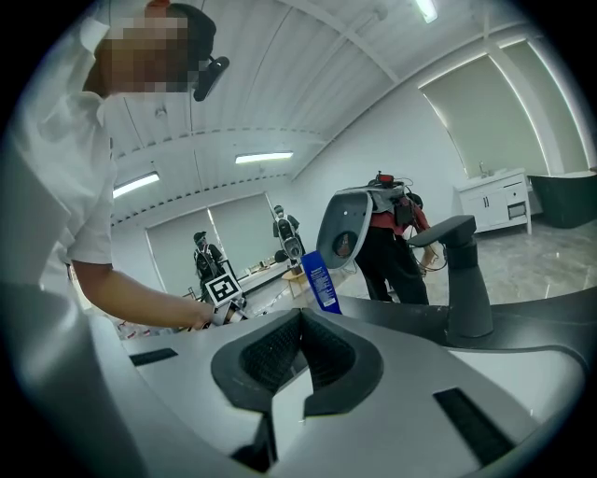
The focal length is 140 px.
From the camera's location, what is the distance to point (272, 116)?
5.944 feet

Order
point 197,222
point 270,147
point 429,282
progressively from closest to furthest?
point 429,282, point 270,147, point 197,222

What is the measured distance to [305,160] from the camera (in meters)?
3.67

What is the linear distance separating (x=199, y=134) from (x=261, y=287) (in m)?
3.54

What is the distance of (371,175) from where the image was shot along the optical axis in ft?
8.43

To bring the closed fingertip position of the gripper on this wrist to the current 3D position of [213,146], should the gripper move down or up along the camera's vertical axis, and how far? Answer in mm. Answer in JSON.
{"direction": "up", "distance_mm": 1629}

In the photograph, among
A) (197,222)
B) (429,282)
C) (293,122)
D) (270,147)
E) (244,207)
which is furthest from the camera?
(244,207)

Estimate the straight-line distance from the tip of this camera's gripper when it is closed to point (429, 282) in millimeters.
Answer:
2076

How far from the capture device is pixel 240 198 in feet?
12.40

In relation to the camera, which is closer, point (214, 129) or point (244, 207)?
point (214, 129)

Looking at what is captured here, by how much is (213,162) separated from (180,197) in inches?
57.45

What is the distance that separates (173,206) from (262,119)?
3.01 metres

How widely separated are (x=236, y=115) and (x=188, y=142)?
823 mm

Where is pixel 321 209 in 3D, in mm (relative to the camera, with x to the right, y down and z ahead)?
(594, -880, 4053)

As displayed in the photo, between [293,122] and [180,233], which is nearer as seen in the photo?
[293,122]

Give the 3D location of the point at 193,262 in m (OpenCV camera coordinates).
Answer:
(-2.734, 0.590, 3.060)

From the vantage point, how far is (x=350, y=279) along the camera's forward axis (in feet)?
7.00

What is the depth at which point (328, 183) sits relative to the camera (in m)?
3.51

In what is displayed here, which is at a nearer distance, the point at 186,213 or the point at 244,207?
the point at 186,213

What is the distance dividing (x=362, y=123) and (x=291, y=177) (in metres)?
2.76

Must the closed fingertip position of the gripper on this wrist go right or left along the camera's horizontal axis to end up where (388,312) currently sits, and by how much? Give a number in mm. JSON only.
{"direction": "right", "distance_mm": 220}

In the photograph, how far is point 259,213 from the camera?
4.12 metres

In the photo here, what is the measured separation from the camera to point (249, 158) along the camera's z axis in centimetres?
217.1

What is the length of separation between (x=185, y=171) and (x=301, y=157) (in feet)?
9.40

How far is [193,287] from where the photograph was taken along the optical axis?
296.5cm

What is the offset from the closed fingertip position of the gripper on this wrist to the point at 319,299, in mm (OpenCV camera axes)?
(52, 94, 225)

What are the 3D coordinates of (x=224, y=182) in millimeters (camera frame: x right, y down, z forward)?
(-1989, -1481, 3250)
